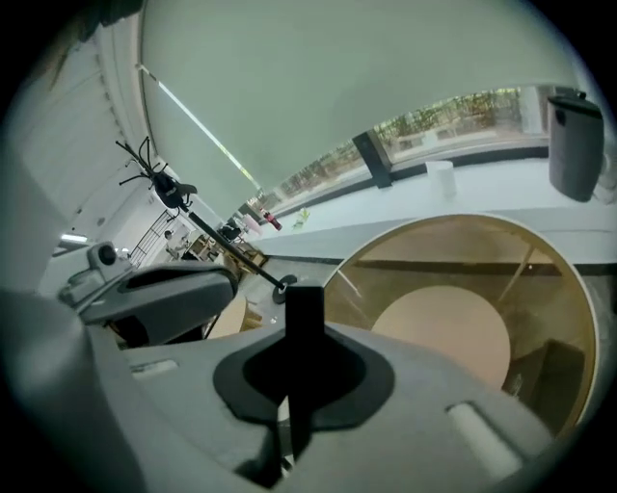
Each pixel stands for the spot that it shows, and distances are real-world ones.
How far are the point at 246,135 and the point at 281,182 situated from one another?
374 mm

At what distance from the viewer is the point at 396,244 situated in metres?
0.38

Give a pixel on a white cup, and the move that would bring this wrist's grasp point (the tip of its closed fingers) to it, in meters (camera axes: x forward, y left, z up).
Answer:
(439, 173), offset (0.252, -0.430, 0.296)

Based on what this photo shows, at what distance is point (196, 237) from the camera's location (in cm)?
313.4

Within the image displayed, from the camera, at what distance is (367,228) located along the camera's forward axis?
0.60 m

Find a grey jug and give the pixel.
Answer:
[576,144]

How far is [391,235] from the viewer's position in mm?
372

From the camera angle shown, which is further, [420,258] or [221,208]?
[221,208]

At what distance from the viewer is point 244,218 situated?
147.1 centimetres

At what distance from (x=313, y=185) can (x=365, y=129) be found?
68.9 cm

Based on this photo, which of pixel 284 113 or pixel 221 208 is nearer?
pixel 284 113

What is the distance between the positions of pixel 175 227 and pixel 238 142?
732.2cm

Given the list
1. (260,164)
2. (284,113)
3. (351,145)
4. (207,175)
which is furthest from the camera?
(207,175)

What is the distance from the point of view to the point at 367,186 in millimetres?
745

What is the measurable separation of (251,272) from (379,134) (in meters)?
2.10

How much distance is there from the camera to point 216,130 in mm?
749

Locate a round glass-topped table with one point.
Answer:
[568, 288]

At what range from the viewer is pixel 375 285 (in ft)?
1.42

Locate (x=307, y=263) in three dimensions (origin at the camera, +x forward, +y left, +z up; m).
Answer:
(1.368, 0.036, -0.155)

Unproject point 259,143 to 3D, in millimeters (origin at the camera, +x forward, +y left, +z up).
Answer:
(731, 302, 611)
